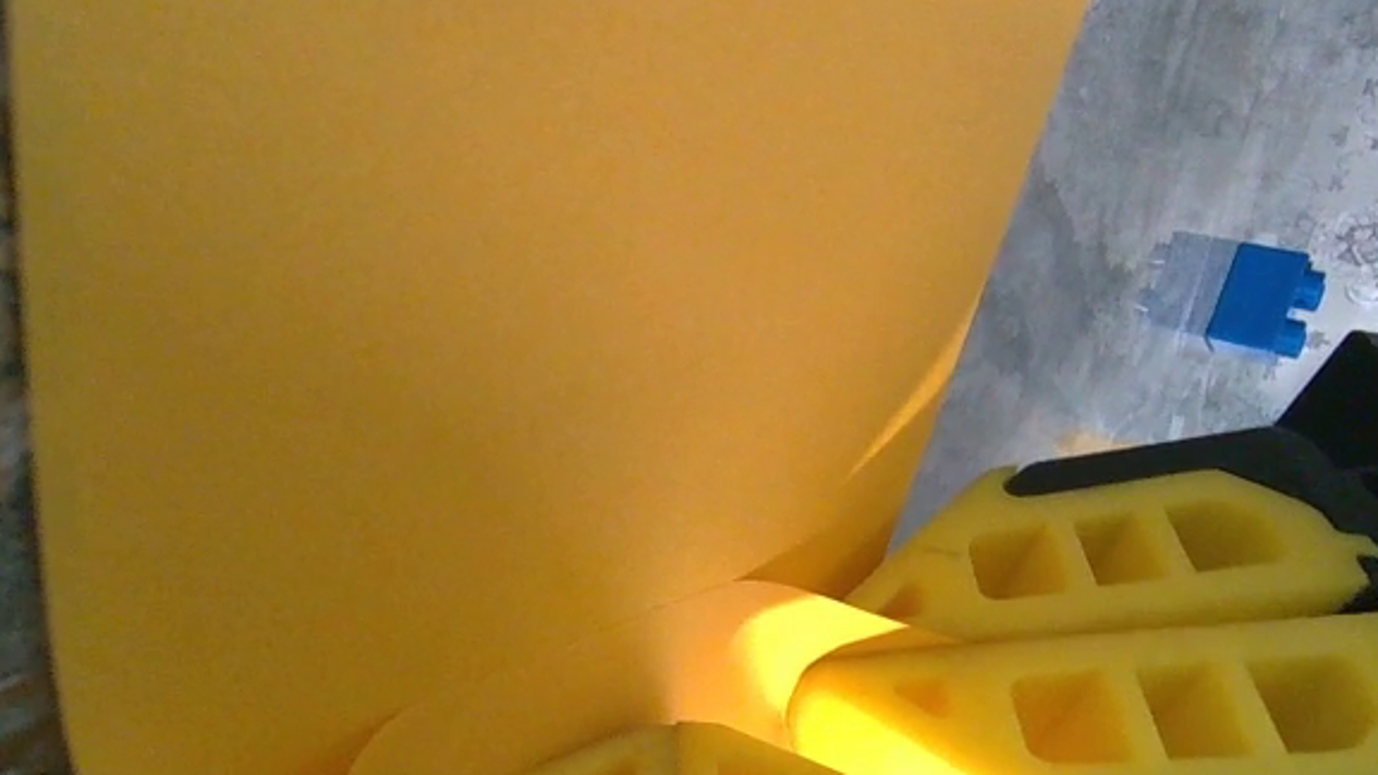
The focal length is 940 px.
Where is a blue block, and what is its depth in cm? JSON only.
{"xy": [1273, 281], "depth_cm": 28.9}
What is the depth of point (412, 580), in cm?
6.2
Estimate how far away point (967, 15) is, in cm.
9.9
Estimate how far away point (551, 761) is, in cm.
8.1
